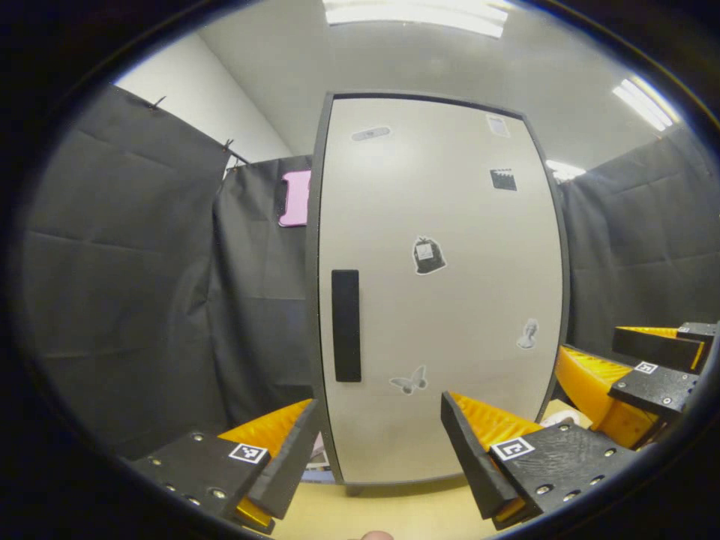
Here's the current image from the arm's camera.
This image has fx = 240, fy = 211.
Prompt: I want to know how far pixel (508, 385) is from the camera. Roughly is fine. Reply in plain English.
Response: It's about 26 cm away.

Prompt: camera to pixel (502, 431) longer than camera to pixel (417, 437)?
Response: No

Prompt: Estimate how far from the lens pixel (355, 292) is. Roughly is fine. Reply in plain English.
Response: Approximately 28 cm.

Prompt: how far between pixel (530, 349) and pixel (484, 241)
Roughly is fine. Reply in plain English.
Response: 19 cm or so.

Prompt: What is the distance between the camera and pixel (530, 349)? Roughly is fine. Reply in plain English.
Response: Estimated at 26 cm.

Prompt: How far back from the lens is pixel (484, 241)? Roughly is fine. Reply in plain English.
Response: Maybe 27 cm.

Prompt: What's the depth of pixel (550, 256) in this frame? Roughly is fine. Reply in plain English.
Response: It's roughly 27 cm from the lens.

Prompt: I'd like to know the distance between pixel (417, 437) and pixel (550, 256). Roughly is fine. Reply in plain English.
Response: I'd say 36 cm.

